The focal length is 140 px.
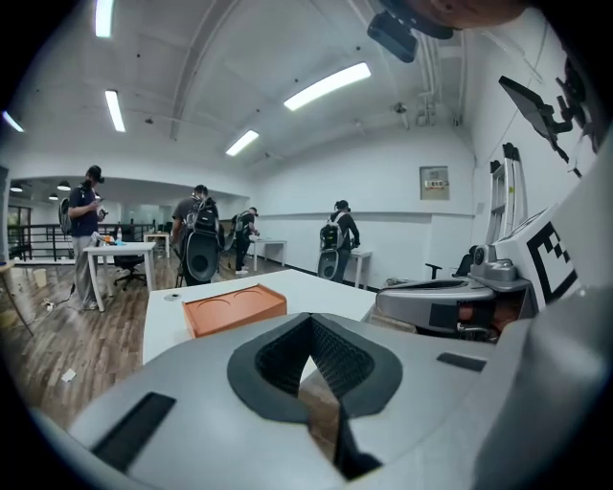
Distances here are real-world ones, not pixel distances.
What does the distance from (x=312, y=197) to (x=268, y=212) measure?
1.629 meters

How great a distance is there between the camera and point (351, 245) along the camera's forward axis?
2.151 metres

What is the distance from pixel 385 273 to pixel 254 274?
104.41 inches

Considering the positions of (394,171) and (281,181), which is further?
(281,181)

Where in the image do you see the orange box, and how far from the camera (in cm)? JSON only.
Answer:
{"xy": [233, 308], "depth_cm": 31.1}

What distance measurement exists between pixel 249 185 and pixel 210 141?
6.071 feet

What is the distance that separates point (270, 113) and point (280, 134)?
0.633m

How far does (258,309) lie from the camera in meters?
0.324

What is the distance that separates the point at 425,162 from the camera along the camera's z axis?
1.785 metres

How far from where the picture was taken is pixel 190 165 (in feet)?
9.670

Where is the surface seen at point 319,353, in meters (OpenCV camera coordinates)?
(0.007, 0.078, 0.087)

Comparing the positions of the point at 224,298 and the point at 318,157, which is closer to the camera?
the point at 224,298

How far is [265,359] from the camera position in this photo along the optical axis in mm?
57

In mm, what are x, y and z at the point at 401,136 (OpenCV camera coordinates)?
(1629, -1884, 1942)

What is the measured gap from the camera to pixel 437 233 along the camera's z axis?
1.819 meters

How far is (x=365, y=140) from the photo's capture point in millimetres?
2354

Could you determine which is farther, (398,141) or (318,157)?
(318,157)

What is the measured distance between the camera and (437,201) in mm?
1762
